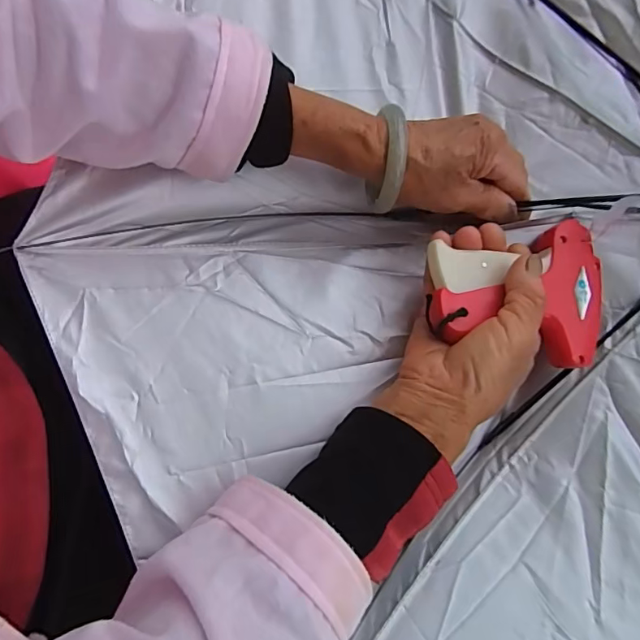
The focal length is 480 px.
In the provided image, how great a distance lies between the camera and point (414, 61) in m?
0.368

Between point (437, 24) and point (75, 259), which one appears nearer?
point (75, 259)

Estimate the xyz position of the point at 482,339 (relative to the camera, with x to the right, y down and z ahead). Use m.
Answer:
(0.096, 0.011, 0.284)

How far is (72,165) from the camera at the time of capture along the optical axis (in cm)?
31.4

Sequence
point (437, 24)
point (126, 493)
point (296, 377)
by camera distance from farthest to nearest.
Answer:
point (437, 24), point (296, 377), point (126, 493)

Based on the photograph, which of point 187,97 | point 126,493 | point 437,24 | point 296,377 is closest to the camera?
point 187,97

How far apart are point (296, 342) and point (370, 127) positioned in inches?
5.81

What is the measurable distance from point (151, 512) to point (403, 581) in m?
0.163

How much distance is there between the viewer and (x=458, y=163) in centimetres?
30.2

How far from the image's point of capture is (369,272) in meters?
0.356

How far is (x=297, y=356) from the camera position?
33.3cm

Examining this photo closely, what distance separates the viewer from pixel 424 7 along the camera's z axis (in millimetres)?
368

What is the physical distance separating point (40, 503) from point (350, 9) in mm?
389

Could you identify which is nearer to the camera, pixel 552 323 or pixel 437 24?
pixel 552 323

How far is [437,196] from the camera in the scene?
12.52 inches

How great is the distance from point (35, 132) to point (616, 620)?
432mm

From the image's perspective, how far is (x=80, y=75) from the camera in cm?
24.3

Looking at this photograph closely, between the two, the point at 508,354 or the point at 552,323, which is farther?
the point at 552,323

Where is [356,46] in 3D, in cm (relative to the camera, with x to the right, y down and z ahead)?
(2.7, -20.3, 35.6)

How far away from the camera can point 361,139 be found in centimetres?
29.2

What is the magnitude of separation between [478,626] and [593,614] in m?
0.070

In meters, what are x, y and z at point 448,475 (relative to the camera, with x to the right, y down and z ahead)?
(0.072, 0.088, 0.272)

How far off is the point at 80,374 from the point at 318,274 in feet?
0.556
